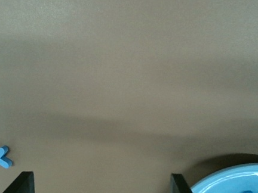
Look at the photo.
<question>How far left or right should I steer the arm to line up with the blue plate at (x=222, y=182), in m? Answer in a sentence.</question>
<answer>The side offset from the fingertips to the blue plate at (x=222, y=182) works out to 0.127 meters to the right.</answer>
